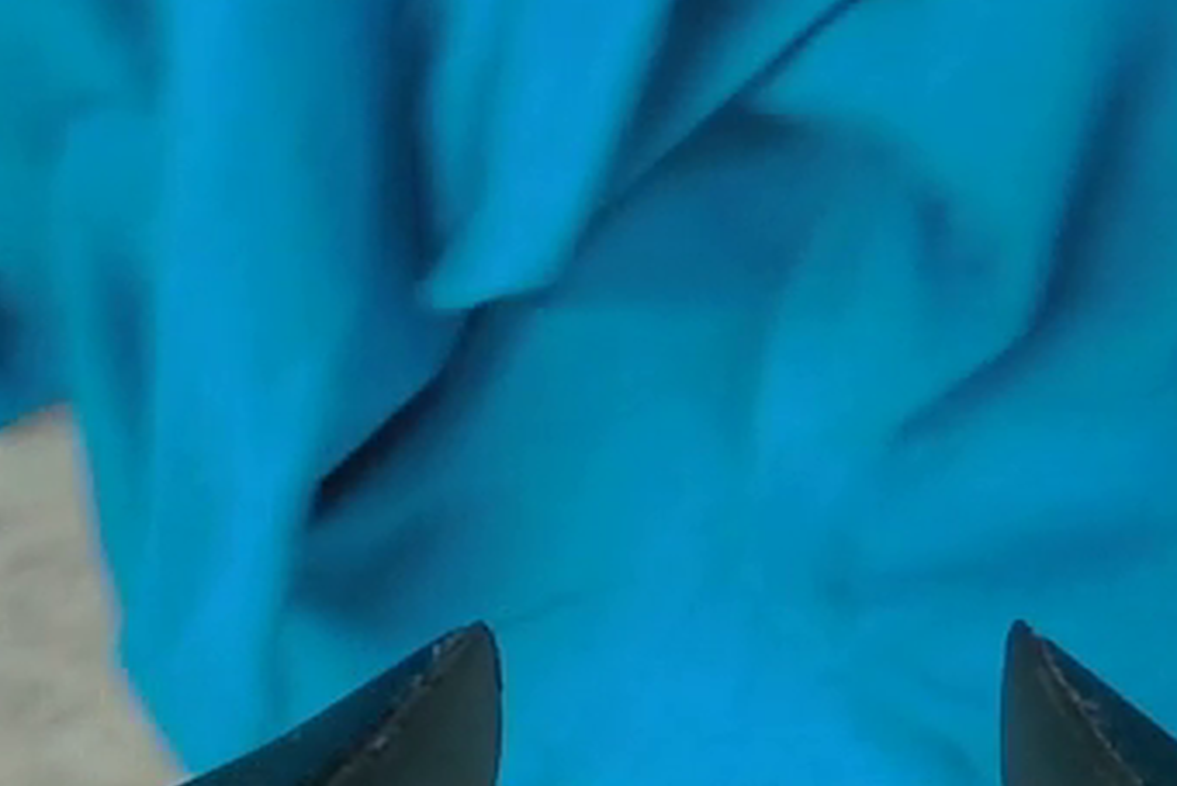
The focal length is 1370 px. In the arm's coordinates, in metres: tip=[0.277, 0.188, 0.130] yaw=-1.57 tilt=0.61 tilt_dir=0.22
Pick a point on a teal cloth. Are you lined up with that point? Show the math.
Teal cloth: pixel (714, 181)
Where the gripper would land if it went straight down: (854, 441)
Offset right in the image ~ -0.025 m
Offset up in the image ~ 0.046 m
Image right, in the arm's axes = (cos(yaw), sin(yaw)) = (cos(-1.57), sin(-1.57)) = (0.001, -1.000)
Image up, in the arm's axes = (-sin(yaw), cos(yaw)) = (1.000, 0.001)
Move = offset right * image right + offset up * image up = -0.025 * (0.001, -1.000) + 0.046 * (1.000, 0.001) = (0.046, 0.025) m
Goal = tip + move = (0.277, 0.188) + (0.046, 0.025) = (0.323, 0.213) m
Length of the move = sqrt(0.046**2 + 0.025**2) = 0.052 m
Lined up (within 0.02 m)? 0.052 >= 0.02, so no
